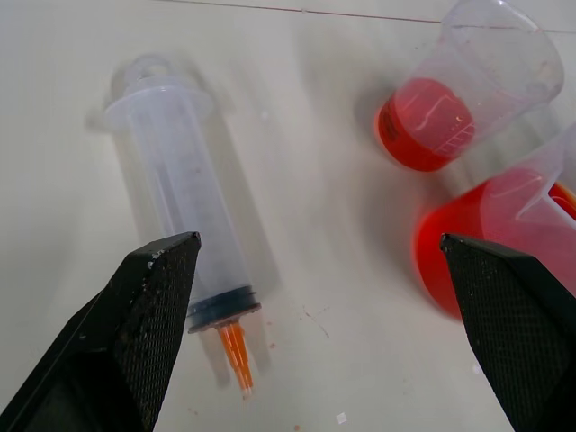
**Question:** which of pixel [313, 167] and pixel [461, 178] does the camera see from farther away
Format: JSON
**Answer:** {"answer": "pixel [461, 178]"}

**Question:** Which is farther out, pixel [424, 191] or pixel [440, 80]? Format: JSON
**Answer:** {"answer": "pixel [424, 191]"}

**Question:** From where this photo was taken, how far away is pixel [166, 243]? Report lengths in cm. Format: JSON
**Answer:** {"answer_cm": 8.8}

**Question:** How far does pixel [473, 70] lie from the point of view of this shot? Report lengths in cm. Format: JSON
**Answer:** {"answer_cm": 19.7}

